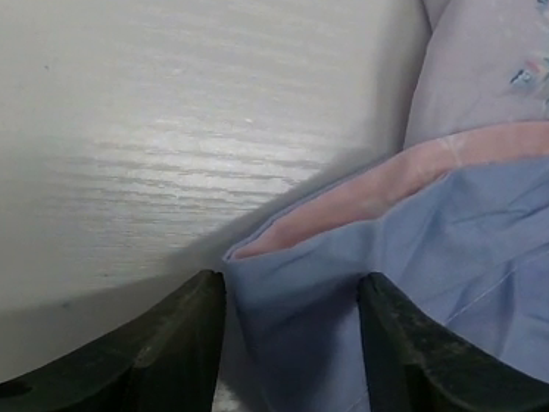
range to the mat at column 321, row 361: 141 millimeters
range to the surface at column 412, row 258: 148 millimeters
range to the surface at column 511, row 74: 168 millimeters
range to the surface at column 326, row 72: 159 millimeters
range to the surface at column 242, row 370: 146 millimeters
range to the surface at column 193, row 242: 140 millimeters
